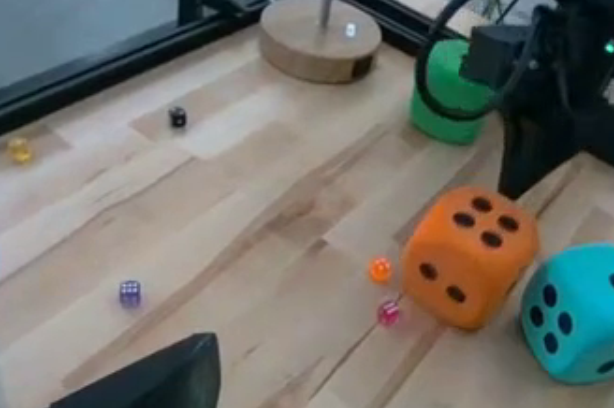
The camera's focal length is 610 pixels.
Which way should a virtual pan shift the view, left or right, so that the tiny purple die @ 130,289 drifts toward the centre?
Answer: left
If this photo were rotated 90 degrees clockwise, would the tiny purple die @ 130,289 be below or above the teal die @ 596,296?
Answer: above
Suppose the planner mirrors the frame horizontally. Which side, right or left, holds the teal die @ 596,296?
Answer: left
